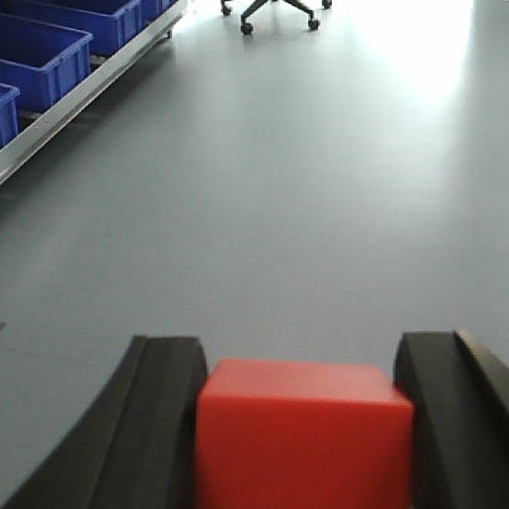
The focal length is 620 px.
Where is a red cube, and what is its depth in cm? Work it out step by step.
Position in the image: (305, 443)
Edges: (196, 443), (411, 443)
Size in the image = 411 - 196 = 215 px
Physical size ~ 3.4 cm
Depth = focal length * physical size / size in the image = 620 * 3.4 / 215 = 9.8 cm
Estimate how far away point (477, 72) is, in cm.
269.0
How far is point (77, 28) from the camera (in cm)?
236.8
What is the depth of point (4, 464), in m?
1.217
